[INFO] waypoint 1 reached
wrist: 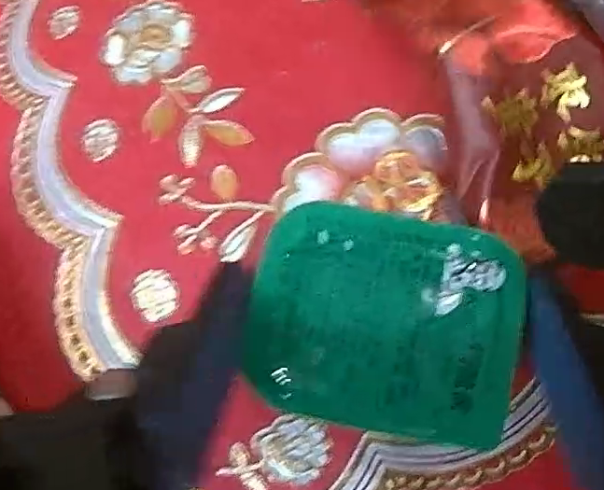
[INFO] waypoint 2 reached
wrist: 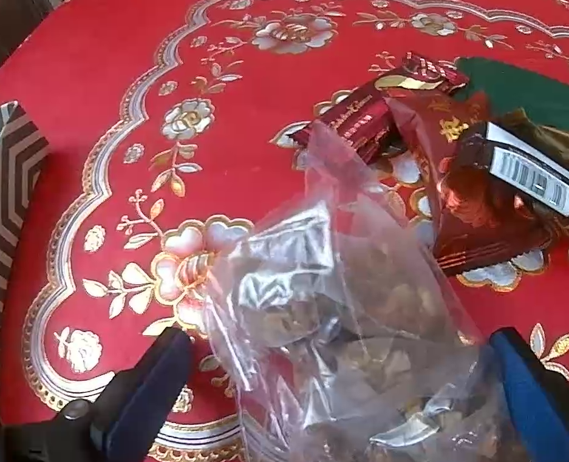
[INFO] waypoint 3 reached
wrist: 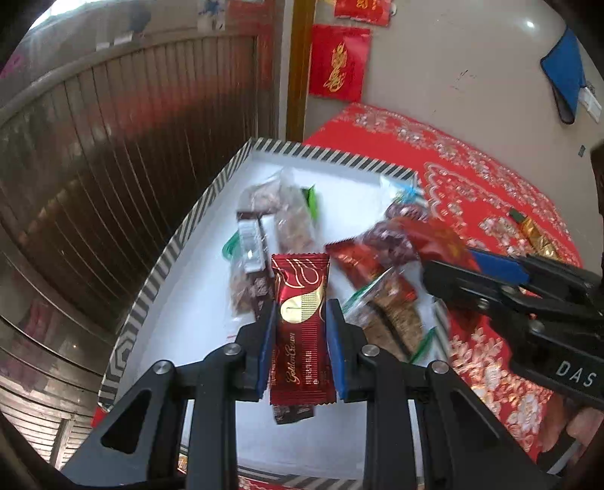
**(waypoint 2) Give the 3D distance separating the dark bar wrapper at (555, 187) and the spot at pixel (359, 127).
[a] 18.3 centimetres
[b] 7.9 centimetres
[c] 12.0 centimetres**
b

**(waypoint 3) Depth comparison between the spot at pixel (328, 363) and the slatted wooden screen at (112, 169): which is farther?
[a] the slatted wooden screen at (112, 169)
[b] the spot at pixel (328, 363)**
a

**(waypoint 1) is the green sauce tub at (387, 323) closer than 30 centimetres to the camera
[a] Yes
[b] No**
a

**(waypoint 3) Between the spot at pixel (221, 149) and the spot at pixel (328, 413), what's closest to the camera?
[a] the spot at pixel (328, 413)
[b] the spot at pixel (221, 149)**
a

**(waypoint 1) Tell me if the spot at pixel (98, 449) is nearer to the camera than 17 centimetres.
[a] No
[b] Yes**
b

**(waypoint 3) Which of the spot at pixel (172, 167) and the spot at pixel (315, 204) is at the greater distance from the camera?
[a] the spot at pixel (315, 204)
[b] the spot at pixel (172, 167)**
b

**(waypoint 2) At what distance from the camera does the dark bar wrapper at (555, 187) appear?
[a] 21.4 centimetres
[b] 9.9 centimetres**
b

